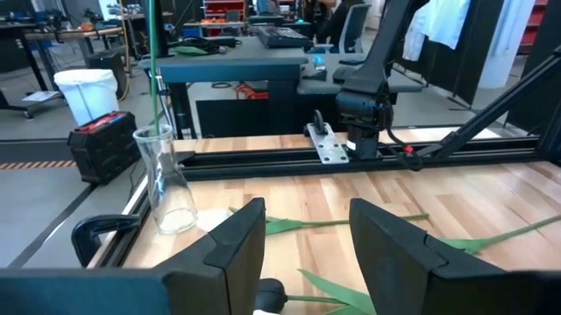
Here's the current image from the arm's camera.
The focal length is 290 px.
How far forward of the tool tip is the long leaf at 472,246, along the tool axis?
about 19.4 cm
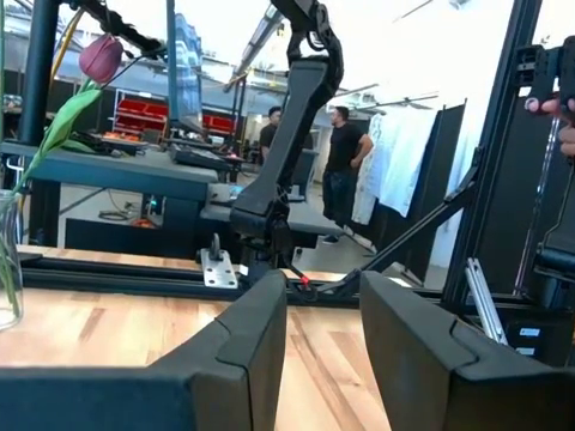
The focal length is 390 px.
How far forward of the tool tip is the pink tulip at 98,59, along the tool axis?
about 29.9 cm
